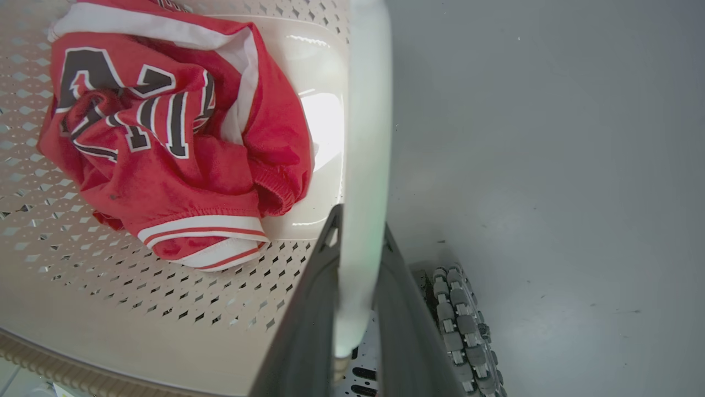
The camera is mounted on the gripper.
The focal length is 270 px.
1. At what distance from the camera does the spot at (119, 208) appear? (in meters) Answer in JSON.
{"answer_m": 0.185}
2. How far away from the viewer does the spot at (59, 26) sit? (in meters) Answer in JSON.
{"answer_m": 0.184}
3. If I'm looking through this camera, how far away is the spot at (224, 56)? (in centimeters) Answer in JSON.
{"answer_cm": 21.8}
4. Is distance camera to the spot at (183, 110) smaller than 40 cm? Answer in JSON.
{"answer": true}
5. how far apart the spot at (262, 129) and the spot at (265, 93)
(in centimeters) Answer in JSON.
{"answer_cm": 2.9}
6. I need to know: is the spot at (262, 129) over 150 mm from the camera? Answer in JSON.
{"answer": true}
